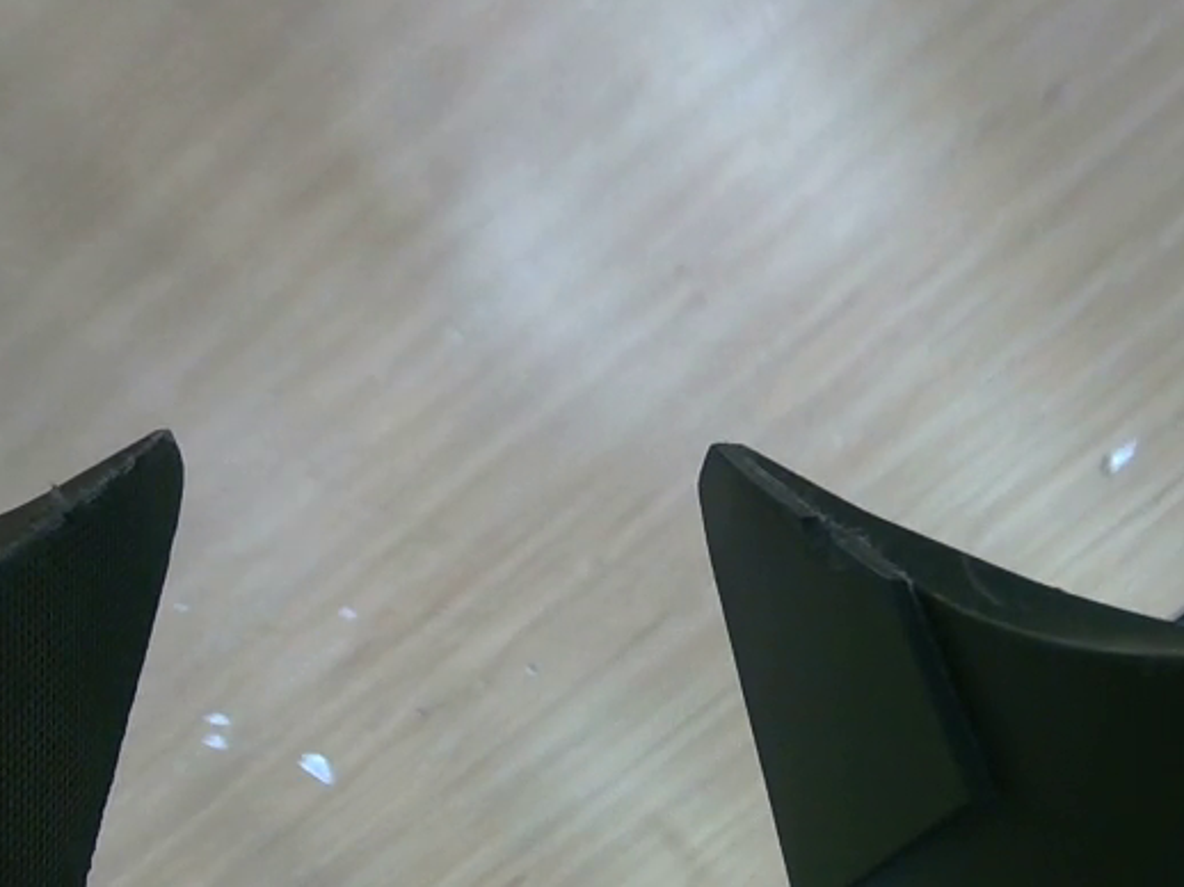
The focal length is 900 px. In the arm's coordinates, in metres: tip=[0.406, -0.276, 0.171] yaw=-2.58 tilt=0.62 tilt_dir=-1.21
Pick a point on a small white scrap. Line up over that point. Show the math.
Small white scrap: at (312, 762)
Spot straight below the gripper: (388, 278)
Error right in the picture ≈ -0.034 m
Error up in the picture ≈ -0.193 m
Picture right, in the arm's axes = (cos(yaw), sin(yaw)) = (cos(-2.58), sin(-2.58)) = (-0.846, -0.533)
Picture up, in the arm's axes = (-sin(yaw), cos(yaw)) = (0.533, -0.846)
Move = error right × picture right + error up × picture up = -0.034 × (-0.846, -0.533) + (-0.193) × (0.533, -0.846) = (-0.074, 0.181) m
New position = tip + move = (0.406, -0.276) + (-0.074, 0.181) = (0.332, -0.095) m
Distance to move = √((-0.074)² + 0.181²) = 0.196 m
Already lined up (within 0.02 m)? 0.196 ≥ 0.02, so no
